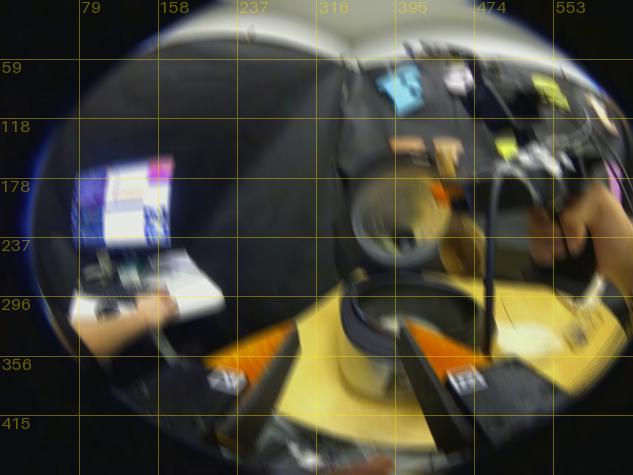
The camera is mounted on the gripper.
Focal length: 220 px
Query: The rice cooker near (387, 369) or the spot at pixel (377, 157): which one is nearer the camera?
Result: The rice cooker near (387, 369) is closer.
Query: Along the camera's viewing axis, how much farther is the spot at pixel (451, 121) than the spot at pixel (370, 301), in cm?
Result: It's 28.5 cm deeper.
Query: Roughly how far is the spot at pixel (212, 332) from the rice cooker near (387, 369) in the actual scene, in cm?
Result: Around 85.1 cm.
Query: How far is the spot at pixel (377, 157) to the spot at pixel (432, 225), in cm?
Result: 16.9 cm or so.
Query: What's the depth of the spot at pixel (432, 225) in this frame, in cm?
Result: The spot at pixel (432, 225) sits about 33.1 cm away.
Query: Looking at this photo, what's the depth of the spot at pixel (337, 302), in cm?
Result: Estimated at 52.1 cm.
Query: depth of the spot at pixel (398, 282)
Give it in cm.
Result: I'd say 33.4 cm.
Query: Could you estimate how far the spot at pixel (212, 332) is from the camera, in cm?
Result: Roughly 75.6 cm.
